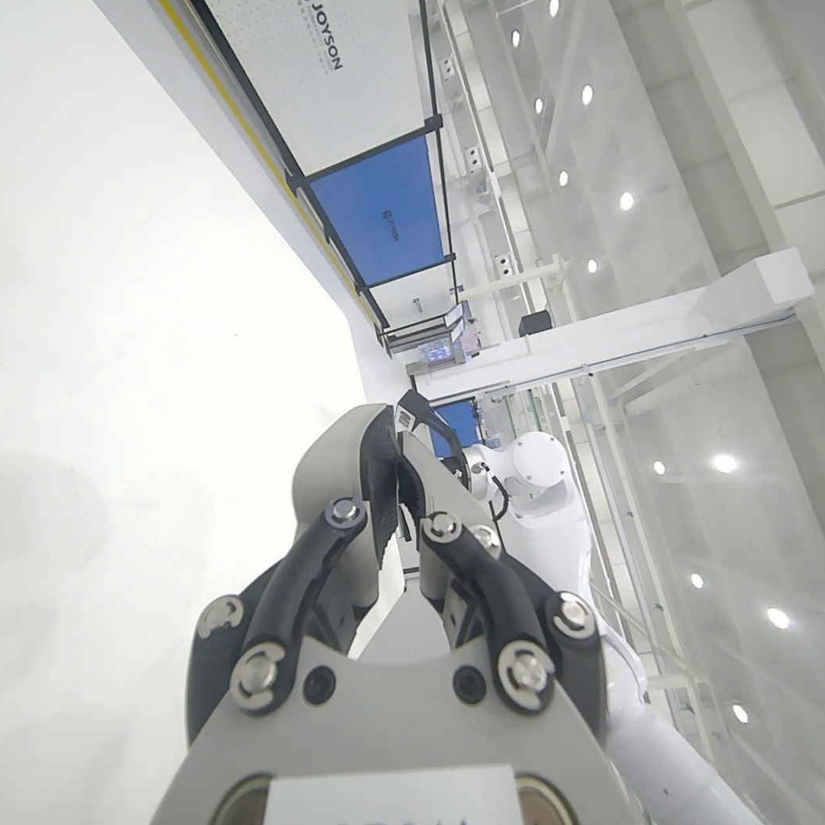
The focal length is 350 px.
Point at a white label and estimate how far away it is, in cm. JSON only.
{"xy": [454, 794], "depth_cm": 4.6}
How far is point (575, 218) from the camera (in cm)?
424.1
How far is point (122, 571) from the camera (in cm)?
18.9
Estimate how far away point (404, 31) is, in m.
1.473
